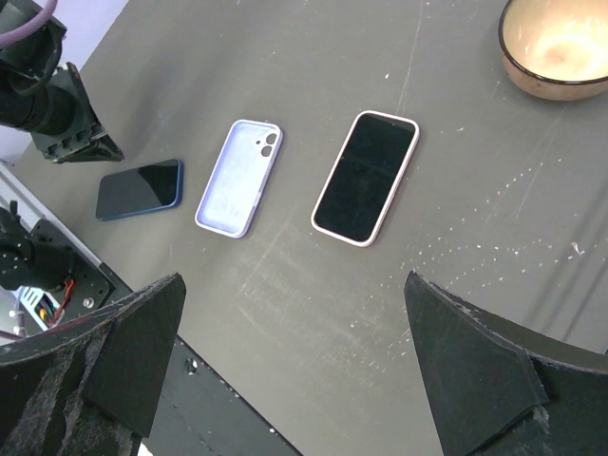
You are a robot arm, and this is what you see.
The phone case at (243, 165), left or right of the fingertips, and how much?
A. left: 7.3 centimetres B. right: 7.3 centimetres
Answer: A. left: 7.3 centimetres
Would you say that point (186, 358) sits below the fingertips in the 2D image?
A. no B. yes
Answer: B. yes
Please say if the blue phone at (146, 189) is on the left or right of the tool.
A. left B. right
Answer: A. left
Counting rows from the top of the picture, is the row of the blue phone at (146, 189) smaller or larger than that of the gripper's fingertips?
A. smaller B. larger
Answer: A. smaller
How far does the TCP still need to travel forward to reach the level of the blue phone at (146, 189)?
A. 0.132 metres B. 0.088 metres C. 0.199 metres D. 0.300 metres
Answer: D. 0.300 metres
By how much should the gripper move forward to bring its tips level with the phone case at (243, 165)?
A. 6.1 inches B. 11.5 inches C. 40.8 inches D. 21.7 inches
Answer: B. 11.5 inches
